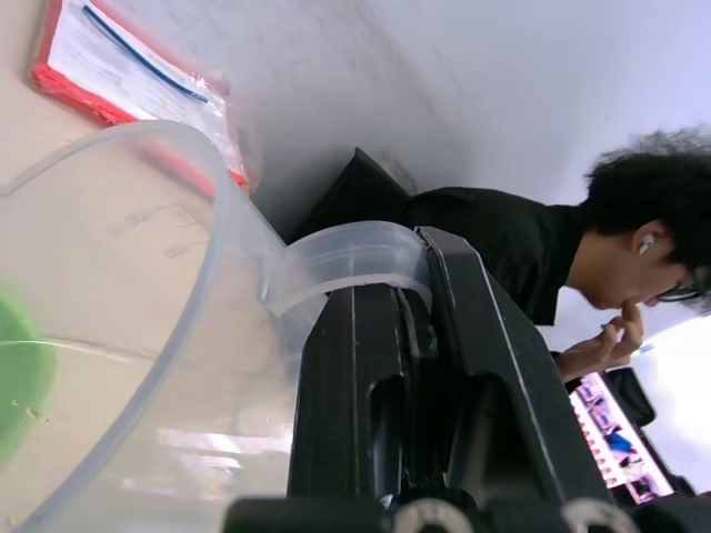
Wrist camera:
Judge whether the spot at (538, 223) lies more than 66 in away from the camera.
A. No
B. Yes
A. No
Distance from camera to the spot at (397, 162): does it exceed 80 in?
A. No
B. Yes
A. No
Work out which of the spot at (423, 245) and the spot at (609, 328) is closer to the camera.
A. the spot at (423, 245)
B. the spot at (609, 328)
A. the spot at (423, 245)
